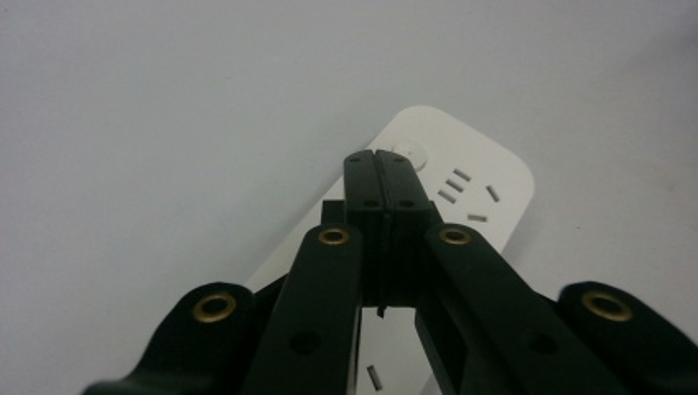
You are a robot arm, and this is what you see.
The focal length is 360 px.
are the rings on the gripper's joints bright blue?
no, they're brass coloured
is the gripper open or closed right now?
the gripper is closed, with its fingertips together.
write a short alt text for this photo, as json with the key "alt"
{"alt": "a black robot gripper above a white power strip on a pale surface"}
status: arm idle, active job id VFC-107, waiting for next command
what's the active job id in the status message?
VFC-107
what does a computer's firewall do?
it filters network traffic to block connections that aren't allowed.
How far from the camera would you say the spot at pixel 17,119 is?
Approximately 18.6 centimetres
